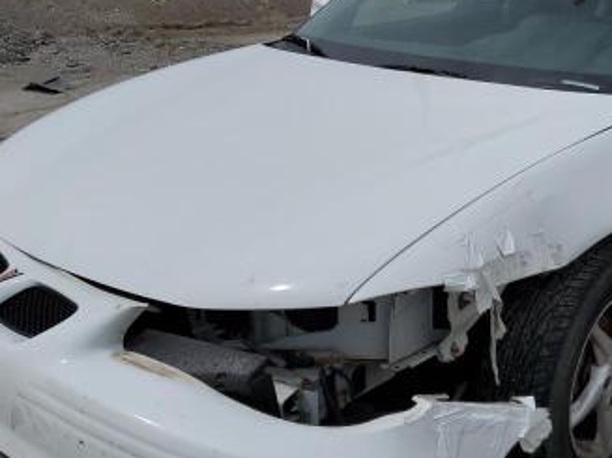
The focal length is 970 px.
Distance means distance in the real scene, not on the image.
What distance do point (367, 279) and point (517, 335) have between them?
19.3 inches

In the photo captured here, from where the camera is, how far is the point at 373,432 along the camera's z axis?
184cm

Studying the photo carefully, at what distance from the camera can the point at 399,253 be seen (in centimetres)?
200

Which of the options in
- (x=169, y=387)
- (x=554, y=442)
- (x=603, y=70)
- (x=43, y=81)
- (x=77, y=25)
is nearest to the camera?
(x=169, y=387)

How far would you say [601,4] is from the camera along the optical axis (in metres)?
3.07

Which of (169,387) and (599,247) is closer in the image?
(169,387)

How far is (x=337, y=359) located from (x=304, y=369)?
0.08 meters

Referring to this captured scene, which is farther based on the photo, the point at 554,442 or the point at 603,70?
the point at 603,70

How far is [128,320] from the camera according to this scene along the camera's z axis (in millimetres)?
2088

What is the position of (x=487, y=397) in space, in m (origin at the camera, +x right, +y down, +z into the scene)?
(0.42, 0.39, 2.24)

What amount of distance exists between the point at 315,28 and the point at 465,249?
6.04 feet

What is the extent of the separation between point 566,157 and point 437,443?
0.83m

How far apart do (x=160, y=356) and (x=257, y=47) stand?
6.10ft

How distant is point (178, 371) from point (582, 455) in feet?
3.82

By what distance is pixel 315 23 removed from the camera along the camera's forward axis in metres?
3.71

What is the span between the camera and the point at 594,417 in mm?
2575

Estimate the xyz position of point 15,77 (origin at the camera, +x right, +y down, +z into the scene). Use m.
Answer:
(-2.43, -1.28, 8.44)

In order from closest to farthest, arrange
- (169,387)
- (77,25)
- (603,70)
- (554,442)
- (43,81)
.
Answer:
(169,387) → (554,442) → (603,70) → (43,81) → (77,25)

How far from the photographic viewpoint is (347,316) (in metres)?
2.11

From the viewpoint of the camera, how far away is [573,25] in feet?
10.0

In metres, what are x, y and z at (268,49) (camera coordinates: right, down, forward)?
(-0.13, -0.66, 3.59)

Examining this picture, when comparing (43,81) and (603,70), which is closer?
(603,70)

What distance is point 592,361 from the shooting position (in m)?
2.49
